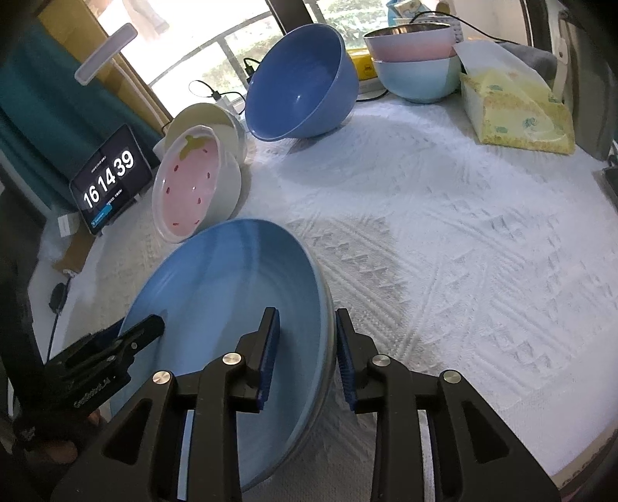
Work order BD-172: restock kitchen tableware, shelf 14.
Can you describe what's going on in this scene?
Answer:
A black gripper has its jaws around the rim of a blue plate or shallow dish standing on its edge on a cloth-covered table. Several bowls sit further back, along with a pack of tissues and a screen showing the time. Daylight comes in through a window behind them.
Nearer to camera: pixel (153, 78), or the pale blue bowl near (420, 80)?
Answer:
pale blue bowl near (420, 80)
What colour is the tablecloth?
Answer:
The tablecloth is white.
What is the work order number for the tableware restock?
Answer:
The work order number is BD-172.
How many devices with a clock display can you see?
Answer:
There is one device showing a clock.
